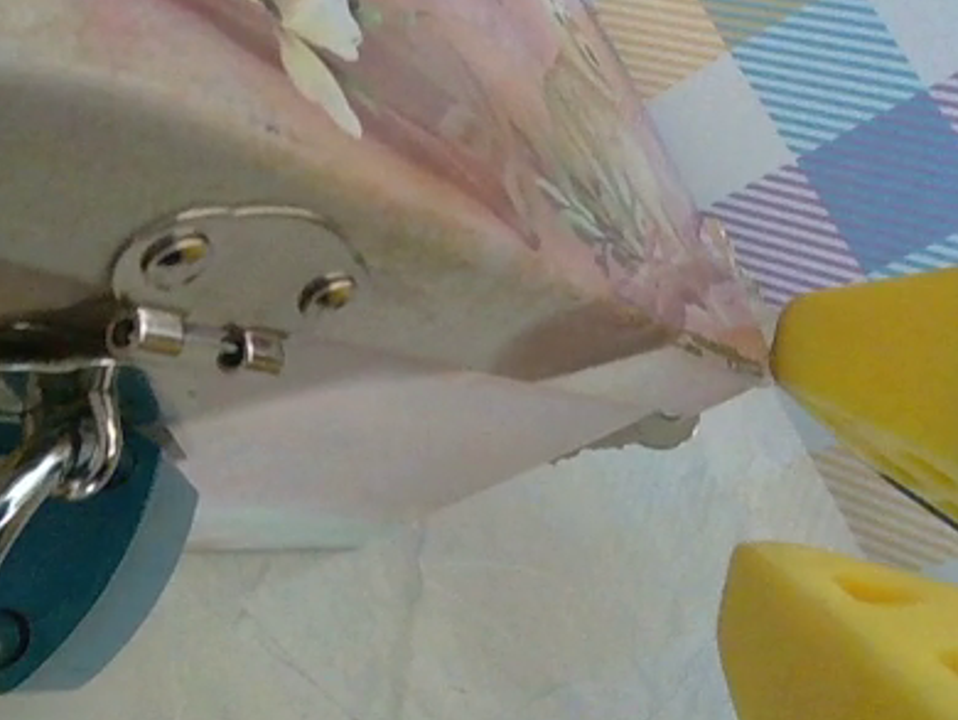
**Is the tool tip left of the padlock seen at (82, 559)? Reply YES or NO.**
NO.

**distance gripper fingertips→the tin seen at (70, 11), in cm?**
Around 7 cm.

